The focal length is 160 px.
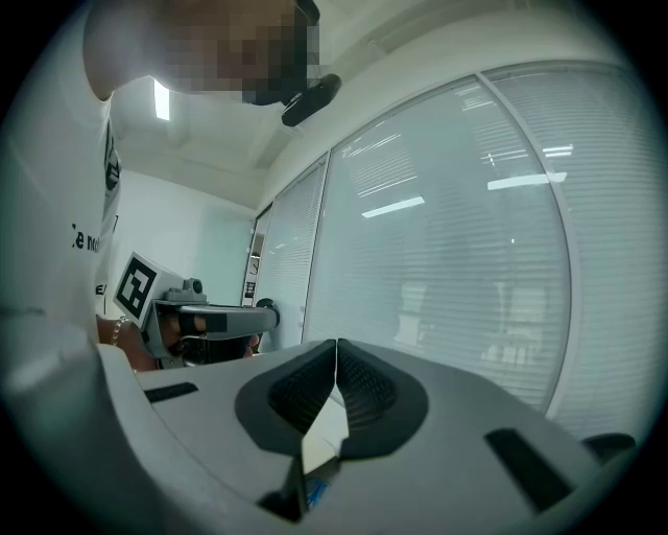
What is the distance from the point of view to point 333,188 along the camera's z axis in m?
0.925

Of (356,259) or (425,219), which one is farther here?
(356,259)

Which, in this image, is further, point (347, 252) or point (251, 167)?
point (251, 167)

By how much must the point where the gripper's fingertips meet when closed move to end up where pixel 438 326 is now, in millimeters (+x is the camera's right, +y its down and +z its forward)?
(316, 129, 294)

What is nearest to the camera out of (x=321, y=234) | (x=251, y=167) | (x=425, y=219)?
(x=425, y=219)

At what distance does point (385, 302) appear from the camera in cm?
54.9

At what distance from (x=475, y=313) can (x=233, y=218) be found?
2.879 meters

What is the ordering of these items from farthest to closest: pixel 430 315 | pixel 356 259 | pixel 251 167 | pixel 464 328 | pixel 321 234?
pixel 251 167, pixel 321 234, pixel 356 259, pixel 430 315, pixel 464 328

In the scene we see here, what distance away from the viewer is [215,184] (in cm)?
204.3

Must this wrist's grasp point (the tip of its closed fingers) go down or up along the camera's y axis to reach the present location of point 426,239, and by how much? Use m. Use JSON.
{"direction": "up", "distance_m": 0.137}

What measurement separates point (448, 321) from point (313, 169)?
1.357 m

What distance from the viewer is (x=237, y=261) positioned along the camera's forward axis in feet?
7.483

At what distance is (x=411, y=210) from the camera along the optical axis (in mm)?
533

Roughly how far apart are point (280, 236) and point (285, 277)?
44.5 centimetres

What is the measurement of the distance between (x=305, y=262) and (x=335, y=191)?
475 millimetres

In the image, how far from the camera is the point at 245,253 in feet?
7.761

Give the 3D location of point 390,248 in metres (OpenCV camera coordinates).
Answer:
(0.213, -0.064, 0.574)

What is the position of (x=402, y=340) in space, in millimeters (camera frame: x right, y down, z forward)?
(225, 249, 472)

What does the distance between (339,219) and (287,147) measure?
2.025 metres

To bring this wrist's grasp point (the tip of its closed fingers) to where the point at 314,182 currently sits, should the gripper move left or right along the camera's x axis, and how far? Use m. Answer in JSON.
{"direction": "left", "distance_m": 0.145}

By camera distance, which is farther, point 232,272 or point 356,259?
point 232,272

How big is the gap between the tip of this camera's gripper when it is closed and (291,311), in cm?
96.6

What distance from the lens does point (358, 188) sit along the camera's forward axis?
30.07 inches

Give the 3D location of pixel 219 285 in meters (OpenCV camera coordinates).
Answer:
(-1.756, 0.317, 2.099)

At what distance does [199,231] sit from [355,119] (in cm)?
244.5

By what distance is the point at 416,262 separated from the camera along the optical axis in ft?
1.610

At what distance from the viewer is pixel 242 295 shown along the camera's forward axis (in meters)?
2.320
